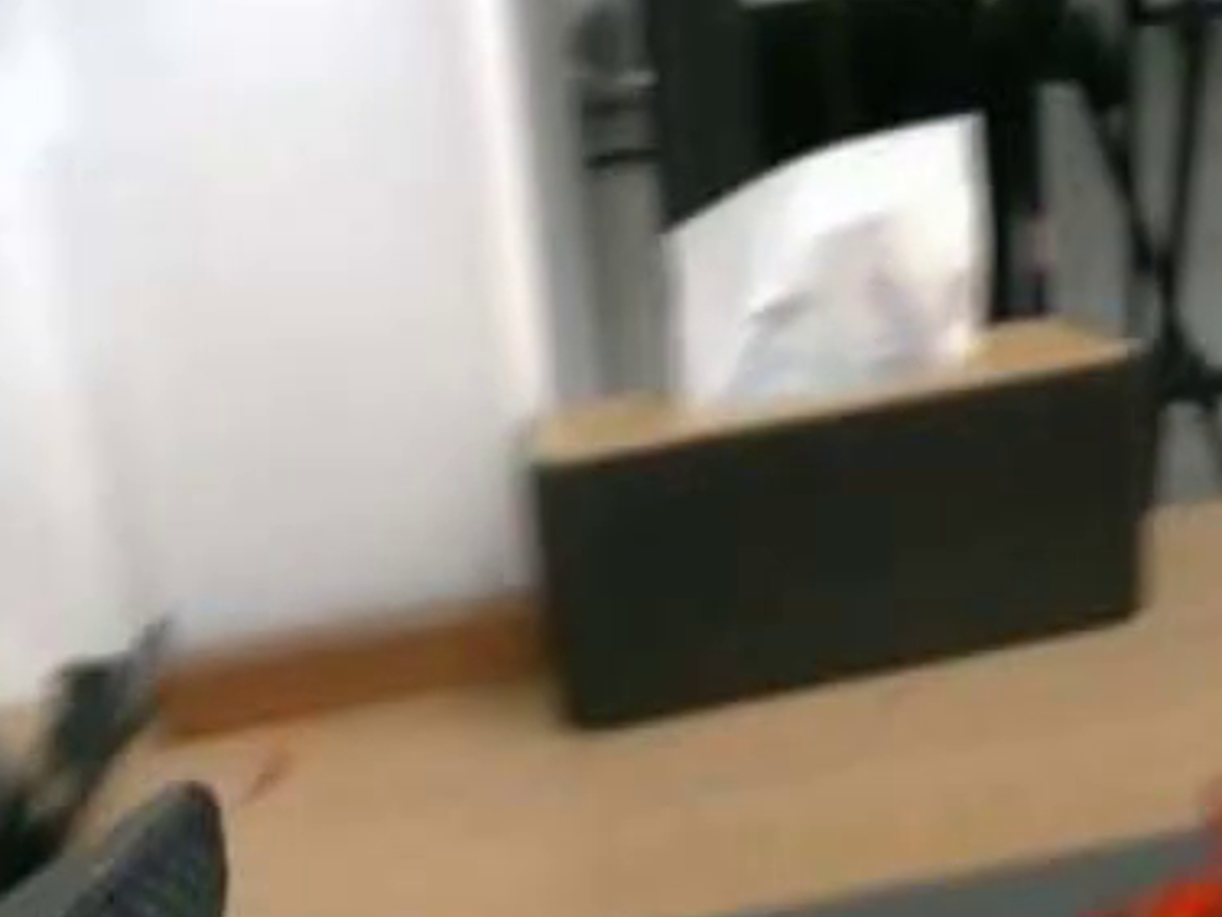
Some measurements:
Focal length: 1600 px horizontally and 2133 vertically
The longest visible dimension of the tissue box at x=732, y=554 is 22.6 cm.
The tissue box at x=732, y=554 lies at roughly 57.0 cm from the camera.
